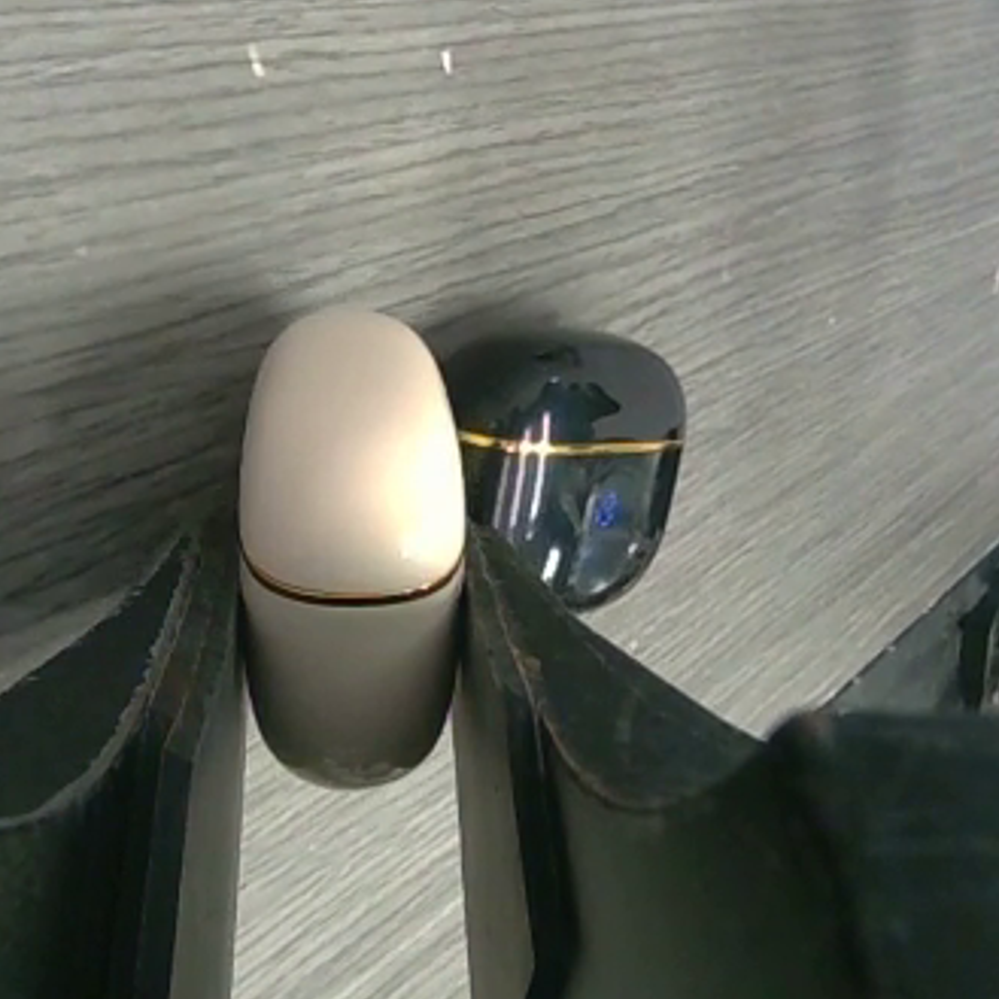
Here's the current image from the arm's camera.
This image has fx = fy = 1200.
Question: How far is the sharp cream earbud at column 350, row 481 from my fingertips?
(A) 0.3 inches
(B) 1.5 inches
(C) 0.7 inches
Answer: B

